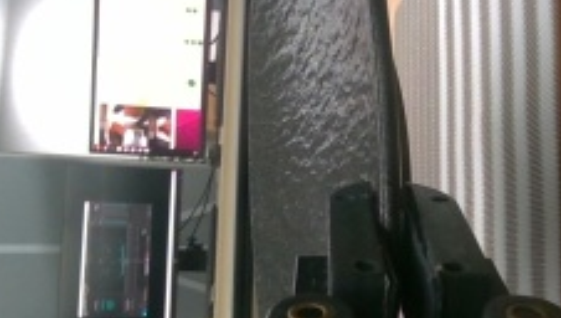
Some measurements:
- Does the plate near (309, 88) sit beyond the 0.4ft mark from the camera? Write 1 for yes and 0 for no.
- 1
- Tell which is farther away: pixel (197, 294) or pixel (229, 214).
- Pixel (197, 294).
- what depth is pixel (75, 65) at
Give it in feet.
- 12.4ft.
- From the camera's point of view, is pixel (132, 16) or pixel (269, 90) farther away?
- Pixel (132, 16).
